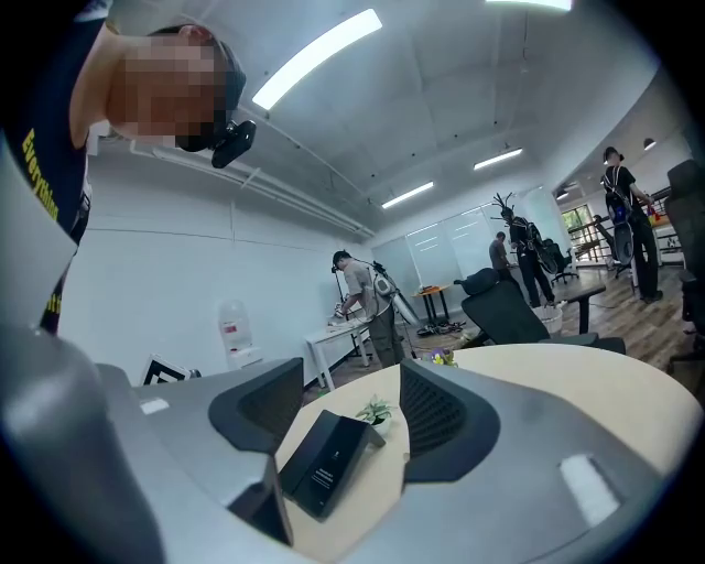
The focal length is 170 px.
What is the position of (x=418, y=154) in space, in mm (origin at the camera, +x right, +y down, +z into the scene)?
(1520, -2875, 3167)

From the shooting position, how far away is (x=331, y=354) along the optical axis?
2650 millimetres

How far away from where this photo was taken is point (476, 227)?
360.0 centimetres

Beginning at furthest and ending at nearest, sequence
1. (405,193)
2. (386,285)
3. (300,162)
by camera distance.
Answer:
(405,193) → (300,162) → (386,285)

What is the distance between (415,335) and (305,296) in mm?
2233

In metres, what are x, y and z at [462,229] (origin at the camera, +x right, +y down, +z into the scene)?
(2.862, -1.294, 3.783)

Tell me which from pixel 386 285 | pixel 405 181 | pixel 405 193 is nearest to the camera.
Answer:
pixel 386 285

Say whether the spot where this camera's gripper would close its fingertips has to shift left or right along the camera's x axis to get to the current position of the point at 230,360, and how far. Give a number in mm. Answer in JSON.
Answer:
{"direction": "left", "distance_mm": 1166}

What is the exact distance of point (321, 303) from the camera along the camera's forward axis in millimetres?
2834

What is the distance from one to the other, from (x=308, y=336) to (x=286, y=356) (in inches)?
15.47

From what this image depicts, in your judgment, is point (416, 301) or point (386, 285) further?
point (416, 301)

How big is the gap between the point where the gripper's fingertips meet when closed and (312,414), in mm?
550

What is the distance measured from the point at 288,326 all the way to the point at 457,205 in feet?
15.780

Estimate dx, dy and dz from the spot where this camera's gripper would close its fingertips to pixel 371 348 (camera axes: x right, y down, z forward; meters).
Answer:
(0.392, 1.305, 3.000)

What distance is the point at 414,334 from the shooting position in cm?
319.3

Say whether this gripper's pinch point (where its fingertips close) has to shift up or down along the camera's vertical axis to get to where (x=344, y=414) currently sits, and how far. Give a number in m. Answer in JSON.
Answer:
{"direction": "down", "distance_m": 0.371}

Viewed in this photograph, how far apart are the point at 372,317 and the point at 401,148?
137.53 inches

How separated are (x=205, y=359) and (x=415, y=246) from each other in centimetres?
479.9

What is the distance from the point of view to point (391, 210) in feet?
15.387

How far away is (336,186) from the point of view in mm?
3637

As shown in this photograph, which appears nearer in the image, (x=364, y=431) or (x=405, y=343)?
(x=364, y=431)

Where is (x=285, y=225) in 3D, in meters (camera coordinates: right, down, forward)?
(-1.137, -0.930, 2.678)

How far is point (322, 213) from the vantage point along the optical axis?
291.1 centimetres

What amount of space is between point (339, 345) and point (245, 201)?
282.6 cm

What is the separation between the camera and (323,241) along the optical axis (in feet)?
11.362

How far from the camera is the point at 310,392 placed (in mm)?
1935

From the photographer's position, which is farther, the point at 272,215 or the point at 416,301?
the point at 416,301
